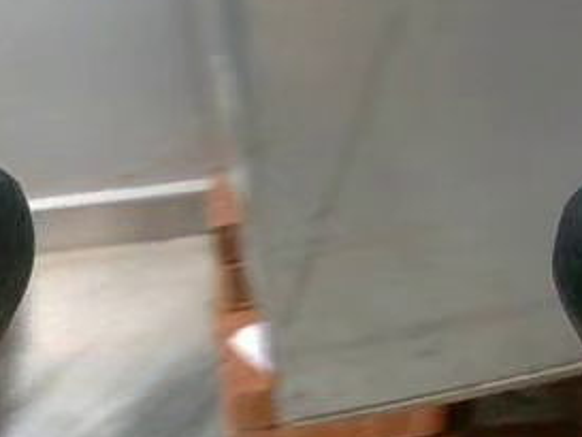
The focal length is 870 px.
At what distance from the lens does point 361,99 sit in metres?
0.52

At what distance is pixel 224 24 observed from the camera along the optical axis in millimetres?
484

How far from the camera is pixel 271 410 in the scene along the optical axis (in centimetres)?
81.0

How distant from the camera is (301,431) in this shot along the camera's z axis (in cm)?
84.3

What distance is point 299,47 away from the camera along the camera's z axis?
0.49m

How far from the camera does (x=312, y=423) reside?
0.73 meters

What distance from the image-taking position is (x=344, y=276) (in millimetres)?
617

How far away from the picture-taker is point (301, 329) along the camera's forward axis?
650mm
